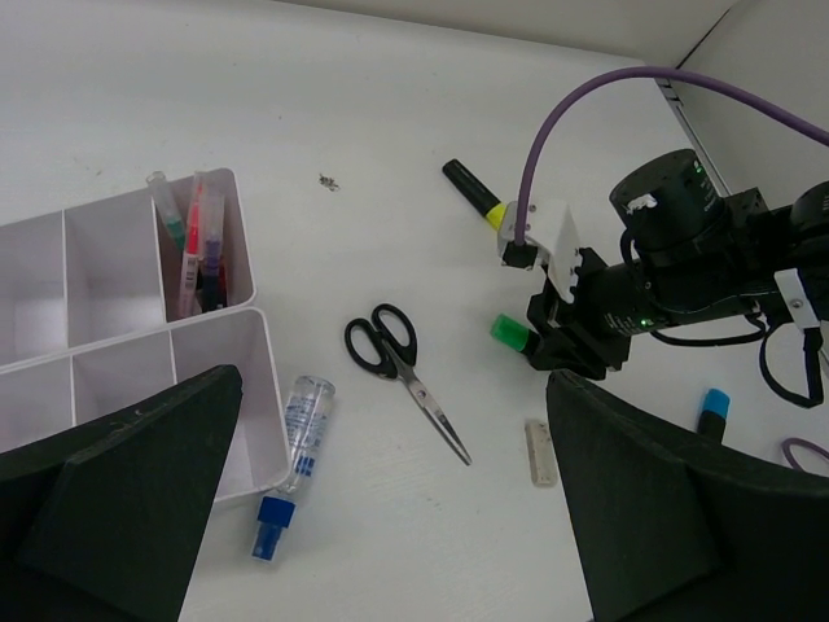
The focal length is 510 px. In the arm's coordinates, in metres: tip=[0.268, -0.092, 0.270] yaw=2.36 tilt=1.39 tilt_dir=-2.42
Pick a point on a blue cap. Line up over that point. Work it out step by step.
Blue cap: pixel (275, 512)
Spot straight below the gripper: (274, 497)
Error right in the image ≈ 0.002 m
Error up in the image ≈ -0.009 m
Image right, in the arm's axes = (cos(yaw), sin(yaw)) = (cos(2.36), sin(2.36)) = (-0.710, 0.704)
Image up, in the arm's axes = (-sin(yaw), cos(yaw)) = (-0.704, -0.710)
Move = error right × image right + error up × image up = 0.002 × (-0.710, 0.704) + (-0.009) × (-0.704, -0.710) = (0.005, 0.008) m
Target = tip + move = (0.268, -0.092) + (0.005, 0.008) = (0.273, -0.084) m
Distance to move = √(0.005² + 0.008²) = 0.009 m
Already lined up (within 0.02 m)? 0.009 < 0.02, so yes
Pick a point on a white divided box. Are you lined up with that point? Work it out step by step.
White divided box: pixel (264, 421)
Spot straight below the gripper: (274, 497)
Error right in the image ≈ -0.019 m
Error up in the image ≈ 0.033 m
Image right, in the arm's axes = (cos(yaw), sin(yaw)) = (cos(2.36), sin(2.36)) = (-0.710, 0.704)
Image up, in the arm's axes = (-sin(yaw), cos(yaw)) = (-0.704, -0.710)
Move = error right × image right + error up × image up = -0.019 × (-0.710, 0.704) + 0.033 × (-0.704, -0.710) = (-0.010, -0.037) m
Target = tip + move = (0.268, -0.092) + (-0.010, -0.037) = (0.258, -0.129) m
Distance to move = √((-0.010)² + (-0.037)²) = 0.038 m
Lined up (within 0.02 m)? 0.038 ≥ 0.02, so no
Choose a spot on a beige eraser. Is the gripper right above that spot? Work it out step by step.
Beige eraser: pixel (540, 451)
Spot straight below the gripper: (274, 497)
Error right in the image ≈ 0.226 m
Error up in the image ≈ 0.055 m
Image right, in the arm's axes = (cos(yaw), sin(yaw)) = (cos(2.36), sin(2.36)) = (-0.710, 0.704)
Image up, in the arm's axes = (-sin(yaw), cos(yaw)) = (-0.704, -0.710)
Move = error right × image right + error up × image up = 0.226 × (-0.710, 0.704) + 0.055 × (-0.704, -0.710) = (-0.199, 0.120) m
Target = tip + move = (0.268, -0.092) + (-0.199, 0.120) = (0.069, 0.028) m
Distance to move = √((-0.199)² + 0.120²) = 0.232 m
Lined up (within 0.02 m)? 0.232 ≥ 0.02, so no
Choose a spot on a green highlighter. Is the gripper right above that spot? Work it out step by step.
Green highlighter: pixel (514, 334)
Spot straight below the gripper: (274, 497)
Error right in the image ≈ 0.201 m
Error up in the image ≈ 0.159 m
Image right, in the arm's axes = (cos(yaw), sin(yaw)) = (cos(2.36), sin(2.36)) = (-0.710, 0.704)
Image up, in the arm's axes = (-sin(yaw), cos(yaw)) = (-0.704, -0.710)
Move = error right × image right + error up × image up = 0.201 × (-0.710, 0.704) + 0.159 × (-0.704, -0.710) = (-0.255, 0.029) m
Target = tip + move = (0.268, -0.092) + (-0.255, 0.029) = (0.013, -0.063) m
Distance to move = √((-0.255)² + 0.029²) = 0.257 m
Lined up (within 0.02 m)? 0.257 ≥ 0.02, so no
